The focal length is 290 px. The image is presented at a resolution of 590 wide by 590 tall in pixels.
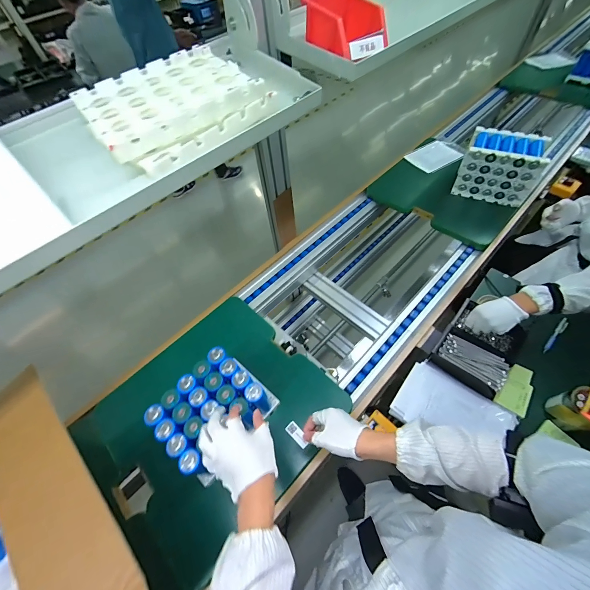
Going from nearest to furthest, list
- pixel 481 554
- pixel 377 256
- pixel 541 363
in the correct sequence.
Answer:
pixel 481 554 → pixel 541 363 → pixel 377 256

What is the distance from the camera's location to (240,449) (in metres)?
0.444

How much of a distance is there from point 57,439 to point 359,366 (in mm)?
657

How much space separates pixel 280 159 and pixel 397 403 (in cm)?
71.8

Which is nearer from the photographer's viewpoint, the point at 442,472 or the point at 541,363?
the point at 442,472

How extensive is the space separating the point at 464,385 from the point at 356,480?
0.868m

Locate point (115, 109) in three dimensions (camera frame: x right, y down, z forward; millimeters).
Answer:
(-267, -276, 428)

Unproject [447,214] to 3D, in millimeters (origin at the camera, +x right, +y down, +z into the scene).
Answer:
(625, -332, 1180)

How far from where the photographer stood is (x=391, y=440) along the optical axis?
0.465 metres

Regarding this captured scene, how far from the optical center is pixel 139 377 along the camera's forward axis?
2.825ft

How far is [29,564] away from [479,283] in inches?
47.89

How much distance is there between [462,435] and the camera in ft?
1.451

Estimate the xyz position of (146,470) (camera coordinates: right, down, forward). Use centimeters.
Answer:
(-34.9, 41.4, 67.7)

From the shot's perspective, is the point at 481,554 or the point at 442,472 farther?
the point at 442,472

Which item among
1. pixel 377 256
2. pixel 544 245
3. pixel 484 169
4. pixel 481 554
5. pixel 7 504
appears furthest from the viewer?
pixel 377 256

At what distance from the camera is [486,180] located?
42.48 inches

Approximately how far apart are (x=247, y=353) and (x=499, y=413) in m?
0.666

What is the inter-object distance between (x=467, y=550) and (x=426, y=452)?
0.163 metres

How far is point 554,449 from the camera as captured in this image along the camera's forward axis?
365 mm

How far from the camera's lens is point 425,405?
2.397ft

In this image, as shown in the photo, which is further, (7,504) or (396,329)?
(396,329)

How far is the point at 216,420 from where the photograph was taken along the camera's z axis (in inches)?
19.12

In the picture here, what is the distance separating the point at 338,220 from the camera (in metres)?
1.156
